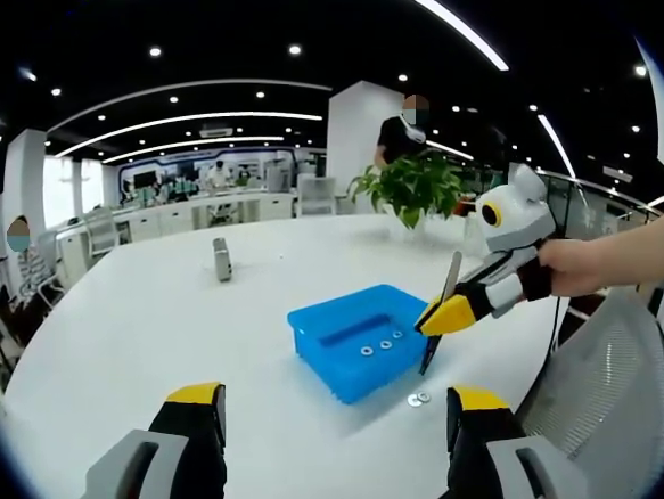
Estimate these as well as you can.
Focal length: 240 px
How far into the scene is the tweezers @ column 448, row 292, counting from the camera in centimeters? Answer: ~19.7 centimeters.
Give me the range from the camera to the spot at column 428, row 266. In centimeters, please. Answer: ~58.2 centimeters.
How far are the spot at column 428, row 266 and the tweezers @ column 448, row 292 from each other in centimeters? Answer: ~41.1 centimeters.
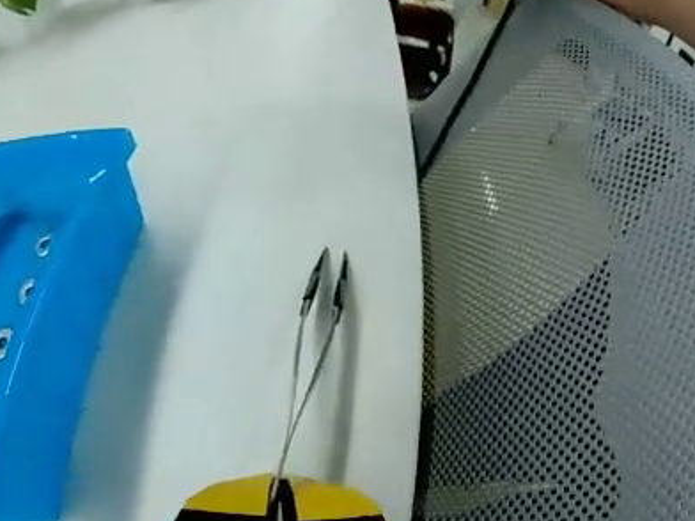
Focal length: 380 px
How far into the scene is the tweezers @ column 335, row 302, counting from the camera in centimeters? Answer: ~16.0 centimeters.
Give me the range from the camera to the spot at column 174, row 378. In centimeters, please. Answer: ~12.8 centimeters.
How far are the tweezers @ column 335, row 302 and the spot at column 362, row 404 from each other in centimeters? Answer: ~4.6 centimeters.
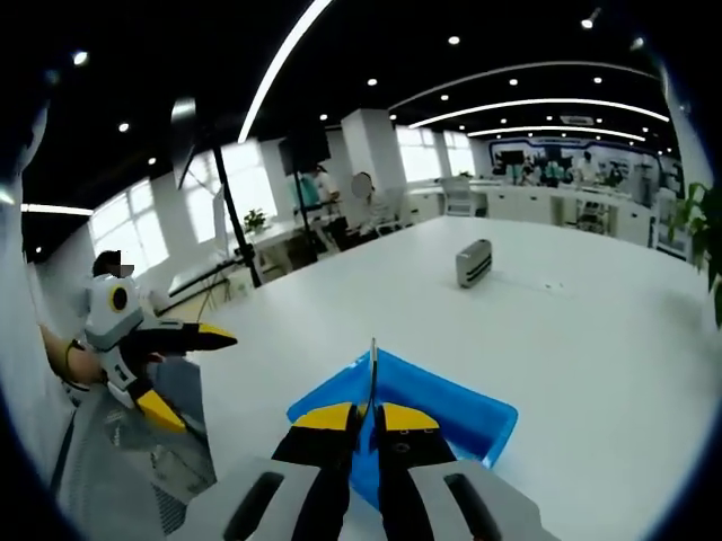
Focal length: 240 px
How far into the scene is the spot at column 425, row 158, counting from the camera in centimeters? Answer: ~489.4 centimeters.
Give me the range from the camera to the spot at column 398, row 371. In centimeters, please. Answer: ~22.8 centimeters.
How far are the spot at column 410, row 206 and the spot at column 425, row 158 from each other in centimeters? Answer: ~254.0 centimeters.
